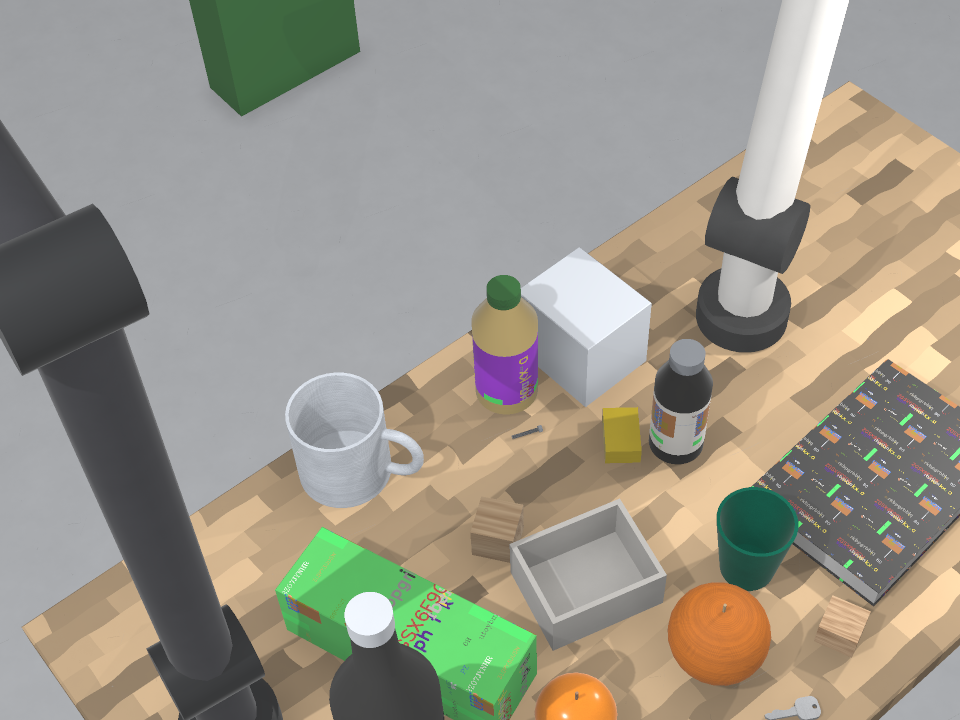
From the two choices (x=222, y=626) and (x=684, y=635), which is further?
(x=684, y=635)

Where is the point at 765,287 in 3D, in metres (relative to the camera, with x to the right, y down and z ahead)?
(0.266, -0.068, 1.325)

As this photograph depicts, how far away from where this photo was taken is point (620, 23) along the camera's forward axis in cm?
287.8

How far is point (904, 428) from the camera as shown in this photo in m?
1.284

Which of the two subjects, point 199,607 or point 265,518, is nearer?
point 199,607

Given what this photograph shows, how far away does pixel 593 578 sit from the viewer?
4.015 feet

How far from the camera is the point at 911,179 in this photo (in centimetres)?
150.8

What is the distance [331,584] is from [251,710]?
4.59 inches

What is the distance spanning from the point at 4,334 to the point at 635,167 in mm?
2067

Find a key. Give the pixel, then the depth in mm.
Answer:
(798,710), 1143 mm

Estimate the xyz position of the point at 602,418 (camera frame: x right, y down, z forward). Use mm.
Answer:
(114, 54, 1322)

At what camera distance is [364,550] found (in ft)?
3.838

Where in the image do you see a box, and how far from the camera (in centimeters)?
[426, 621], 112.8 centimeters

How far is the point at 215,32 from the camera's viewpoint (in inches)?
102.68

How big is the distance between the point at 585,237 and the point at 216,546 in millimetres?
1383

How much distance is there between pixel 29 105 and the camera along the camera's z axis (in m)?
2.786

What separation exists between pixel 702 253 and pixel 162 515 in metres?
0.771

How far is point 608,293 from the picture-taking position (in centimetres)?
131.0
